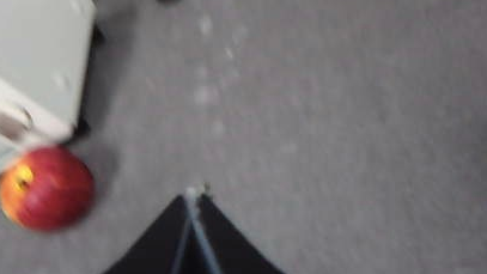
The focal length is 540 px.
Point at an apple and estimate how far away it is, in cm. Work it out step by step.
Pixel: (47, 188)
Edge pixels: (18, 159), (75, 223)
Size in pixels = sqrt((75 - 18)^2 + (223 - 159)^2) = 86 px
Physical size ≈ 7.4 cm
Distance from the camera = focal length * physical size / size in pixels = 540 * 7.4 / 86 = 46.5 cm
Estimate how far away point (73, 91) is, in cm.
53.3
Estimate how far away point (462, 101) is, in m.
0.329
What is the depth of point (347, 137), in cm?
36.2
